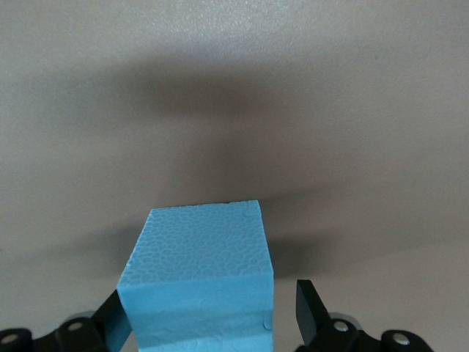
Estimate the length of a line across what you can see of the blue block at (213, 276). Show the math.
Actual size ≈ 5.9 cm
Edge pixels: (122, 276), (272, 276)
Apparent size = 272 − 122 = 150 px
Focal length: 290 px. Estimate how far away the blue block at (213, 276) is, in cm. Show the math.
Depth = focal length × actual size / apparent size = 290 × 5.9 / 150 = 11.4 cm
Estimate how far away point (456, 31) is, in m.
0.128
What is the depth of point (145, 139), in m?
0.143
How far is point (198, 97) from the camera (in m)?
0.136
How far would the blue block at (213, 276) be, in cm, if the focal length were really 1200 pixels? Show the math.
Depth = focal length × actual size / apparent size = 1200 × 5.9 / 150 = 47.2 cm
